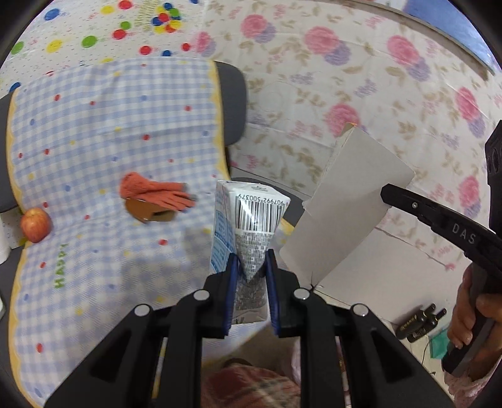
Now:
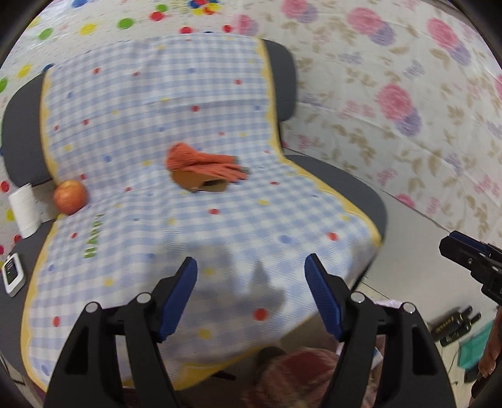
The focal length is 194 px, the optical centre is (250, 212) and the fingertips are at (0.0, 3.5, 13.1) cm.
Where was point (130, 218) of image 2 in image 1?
[91, 250]
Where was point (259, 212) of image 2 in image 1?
[203, 241]
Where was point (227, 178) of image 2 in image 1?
[175, 207]
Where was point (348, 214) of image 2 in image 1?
[287, 237]
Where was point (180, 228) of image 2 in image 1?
[134, 259]
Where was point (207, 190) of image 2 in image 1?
[157, 220]
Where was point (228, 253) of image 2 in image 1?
[176, 282]
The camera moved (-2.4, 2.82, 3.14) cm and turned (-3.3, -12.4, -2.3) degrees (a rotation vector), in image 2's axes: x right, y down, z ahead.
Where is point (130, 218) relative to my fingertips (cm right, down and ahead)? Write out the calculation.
Same point in image 1: (91, 250)
Lens distortion: too large to triangulate
Estimated depth ≈ 25.8 cm
Right of the camera ≈ -18.5 cm
Down from the camera ≈ 1.0 cm
Offset = (right, down, depth) − fingertips = (-18.5, 1.0, 25.8) − (0.0, 3.5, 13.1) = (-18.5, -2.5, 12.7) cm
Is that point where the fingertips would close? no
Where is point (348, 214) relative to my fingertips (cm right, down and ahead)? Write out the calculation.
Same point in image 1: (287, 237)
Lens distortion: too large to triangulate
Estimated depth ≈ 29.8 cm
Right of the camera ≈ 16.7 cm
Down from the camera ≈ 0.3 cm
Offset = (right, down, depth) − fingertips = (16.7, 0.3, 29.8) − (0.0, 3.5, 13.1) = (16.7, -3.2, 16.7) cm
Is that point where the fingertips would close? no
